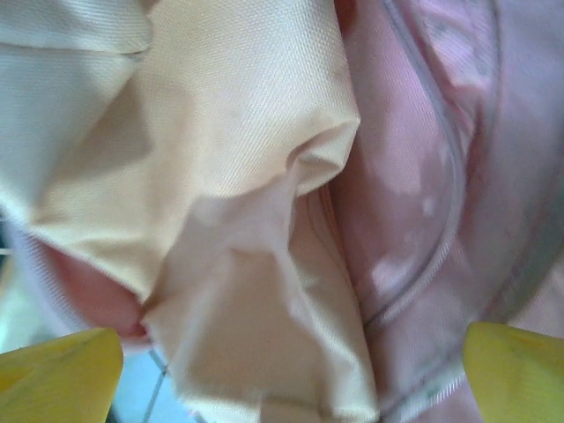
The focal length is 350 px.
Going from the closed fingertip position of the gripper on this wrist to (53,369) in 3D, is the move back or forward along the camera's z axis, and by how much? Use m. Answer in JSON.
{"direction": "back", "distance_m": 0.024}

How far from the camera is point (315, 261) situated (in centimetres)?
13.4

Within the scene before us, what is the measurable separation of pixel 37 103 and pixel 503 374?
0.443 ft

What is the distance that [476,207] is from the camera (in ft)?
0.410

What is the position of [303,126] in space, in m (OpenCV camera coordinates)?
(0.008, -0.031, 0.120)

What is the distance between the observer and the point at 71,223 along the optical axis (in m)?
0.120

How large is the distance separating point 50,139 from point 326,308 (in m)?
0.104

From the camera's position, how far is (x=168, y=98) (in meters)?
0.122

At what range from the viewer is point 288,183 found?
0.432 feet

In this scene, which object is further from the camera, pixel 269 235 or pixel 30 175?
pixel 269 235

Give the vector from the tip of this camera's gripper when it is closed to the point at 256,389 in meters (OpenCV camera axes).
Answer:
(-0.011, 0.029, 0.033)

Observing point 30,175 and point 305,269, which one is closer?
point 30,175

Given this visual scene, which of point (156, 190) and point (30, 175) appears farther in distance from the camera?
point (156, 190)

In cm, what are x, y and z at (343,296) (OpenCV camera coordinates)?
(2.4, 3.1, 13.4)

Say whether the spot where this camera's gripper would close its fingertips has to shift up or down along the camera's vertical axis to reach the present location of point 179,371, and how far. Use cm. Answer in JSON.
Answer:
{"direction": "down", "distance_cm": 2.5}

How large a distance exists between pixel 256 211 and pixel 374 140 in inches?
2.26

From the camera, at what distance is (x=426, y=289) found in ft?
0.428

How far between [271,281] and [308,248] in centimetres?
2.1

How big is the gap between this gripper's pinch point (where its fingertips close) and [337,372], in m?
0.046

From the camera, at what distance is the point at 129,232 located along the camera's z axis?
0.139m

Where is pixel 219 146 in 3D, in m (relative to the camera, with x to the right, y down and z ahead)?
(-0.023, -0.026, 0.131)

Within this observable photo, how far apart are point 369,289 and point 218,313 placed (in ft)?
0.204

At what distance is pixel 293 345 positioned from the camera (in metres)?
0.134

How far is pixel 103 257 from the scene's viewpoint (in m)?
0.135
